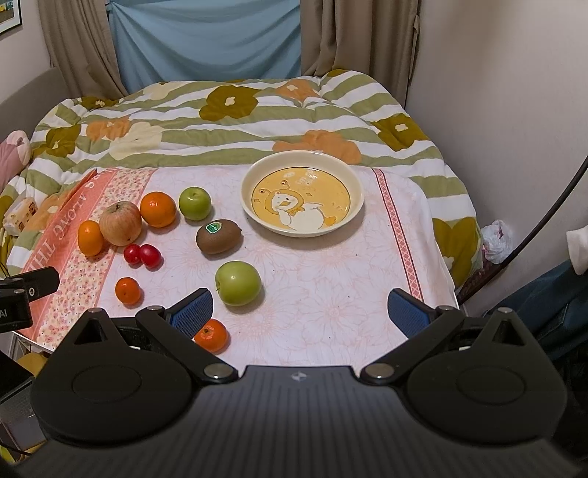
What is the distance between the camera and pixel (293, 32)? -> 1281mm.
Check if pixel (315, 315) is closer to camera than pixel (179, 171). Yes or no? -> Yes.
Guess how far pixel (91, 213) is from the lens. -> 431mm.
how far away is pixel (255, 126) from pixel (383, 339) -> 843mm.
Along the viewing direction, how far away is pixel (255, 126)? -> 934mm.
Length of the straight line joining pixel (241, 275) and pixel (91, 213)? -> 373mm.
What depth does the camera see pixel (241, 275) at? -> 312mm.
